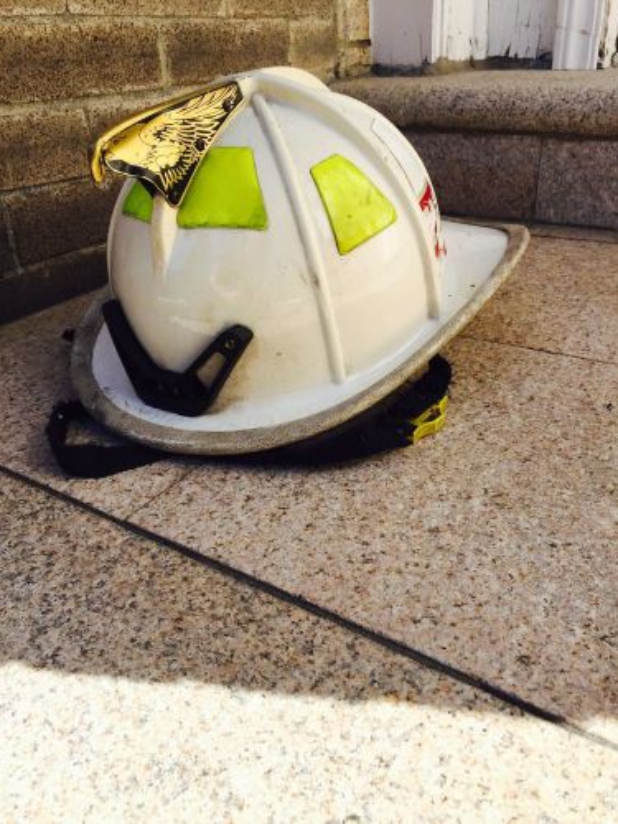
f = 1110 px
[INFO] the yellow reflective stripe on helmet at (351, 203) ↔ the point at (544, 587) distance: 31.1 cm
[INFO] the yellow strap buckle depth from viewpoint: 87.5 cm
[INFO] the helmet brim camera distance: 83.8 cm
